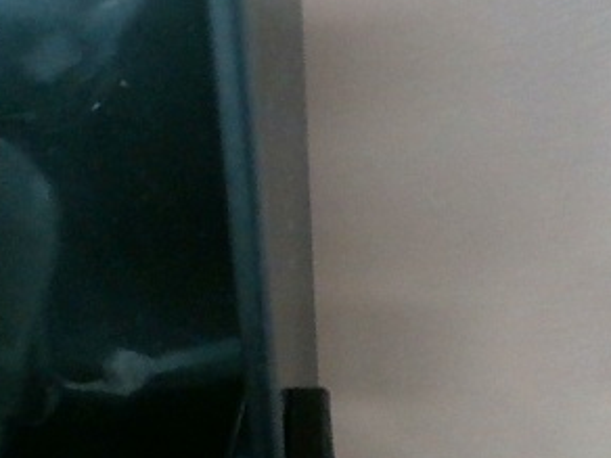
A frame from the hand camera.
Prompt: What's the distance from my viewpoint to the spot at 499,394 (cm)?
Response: 24cm.

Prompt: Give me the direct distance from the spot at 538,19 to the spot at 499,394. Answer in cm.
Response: 11cm.

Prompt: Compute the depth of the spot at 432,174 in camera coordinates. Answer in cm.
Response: 23cm.

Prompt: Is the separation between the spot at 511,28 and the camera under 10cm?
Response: Nope.

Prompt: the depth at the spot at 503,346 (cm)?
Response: 24cm.

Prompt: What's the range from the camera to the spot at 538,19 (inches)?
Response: 8in.

